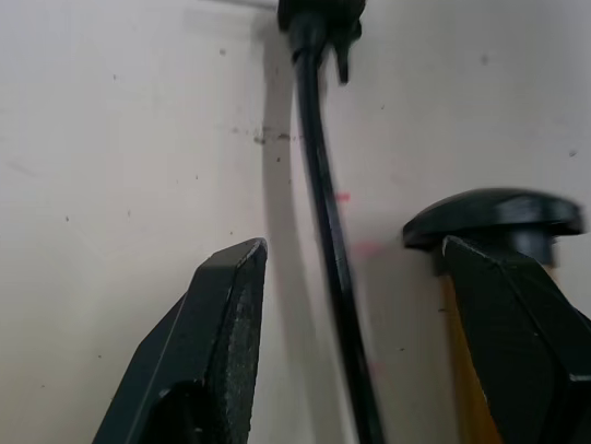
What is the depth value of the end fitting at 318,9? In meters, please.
Around 0.141 m.
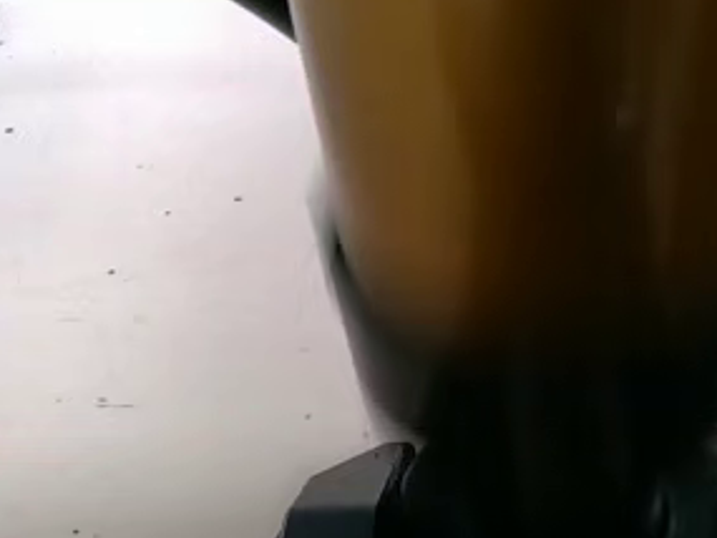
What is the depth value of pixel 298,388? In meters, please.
Around 0.124 m.
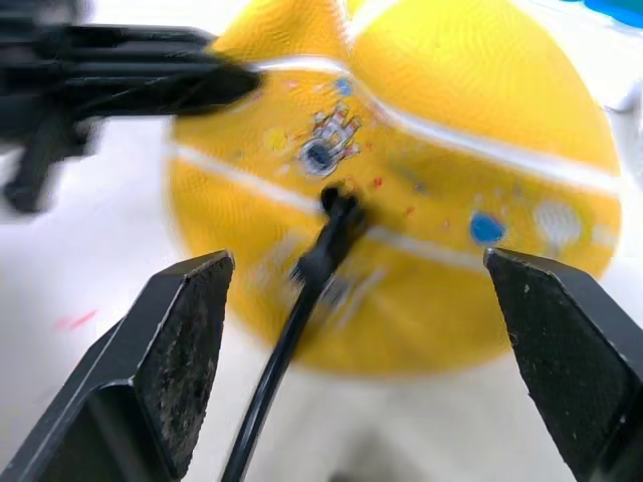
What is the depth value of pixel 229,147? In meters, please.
Around 0.171 m.
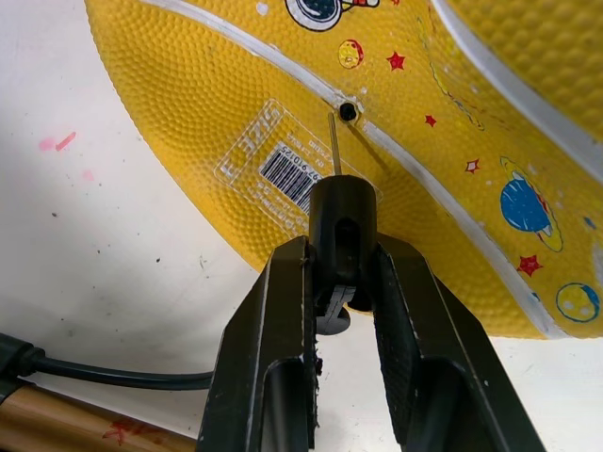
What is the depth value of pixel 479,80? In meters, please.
Around 0.063 m.
